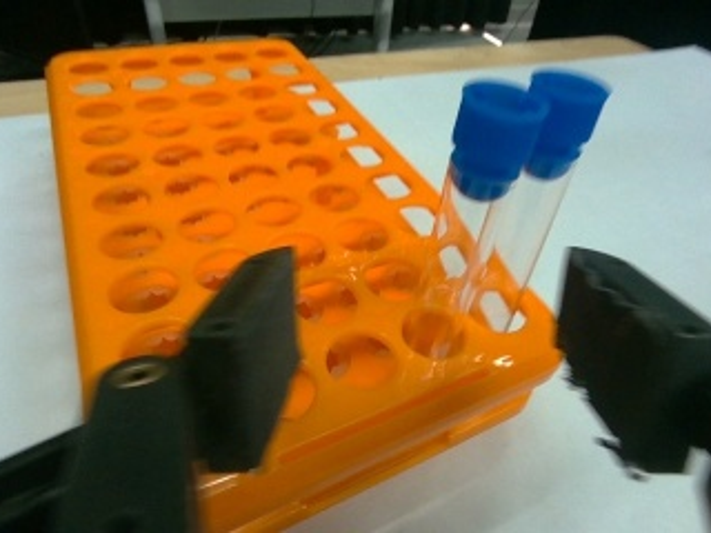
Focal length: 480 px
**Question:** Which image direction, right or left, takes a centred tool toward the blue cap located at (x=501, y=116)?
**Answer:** Right.

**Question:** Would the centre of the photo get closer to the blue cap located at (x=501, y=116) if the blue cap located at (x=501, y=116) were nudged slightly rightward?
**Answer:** No.

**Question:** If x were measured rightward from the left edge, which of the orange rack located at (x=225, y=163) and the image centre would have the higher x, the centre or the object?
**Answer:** The centre.

